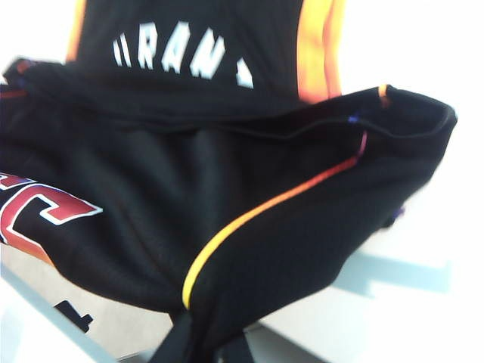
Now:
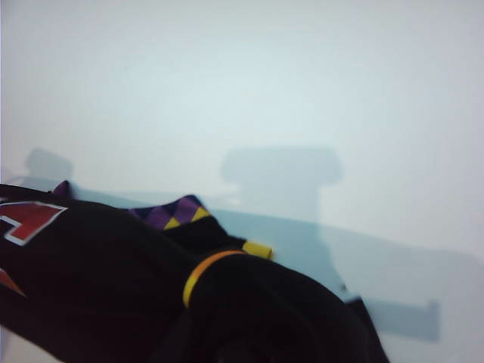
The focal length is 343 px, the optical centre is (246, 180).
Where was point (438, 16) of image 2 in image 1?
out of view
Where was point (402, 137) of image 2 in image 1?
out of view
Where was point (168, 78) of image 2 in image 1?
out of view
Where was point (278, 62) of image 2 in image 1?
out of view
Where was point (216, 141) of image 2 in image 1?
out of view
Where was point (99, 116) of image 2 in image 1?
out of view
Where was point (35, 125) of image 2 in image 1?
out of view
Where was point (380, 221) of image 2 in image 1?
out of view
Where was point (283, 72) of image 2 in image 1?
out of view
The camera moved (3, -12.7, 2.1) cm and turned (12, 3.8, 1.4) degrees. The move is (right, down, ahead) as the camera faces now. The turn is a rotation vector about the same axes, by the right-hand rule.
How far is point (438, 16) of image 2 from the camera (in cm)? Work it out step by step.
Same point in image 1: out of view, so can't triangulate
Estimated depth ≈ 22.7 cm
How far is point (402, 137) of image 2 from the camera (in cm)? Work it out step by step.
Same point in image 1: out of view, so can't triangulate
Estimated depth ≈ 21.9 cm
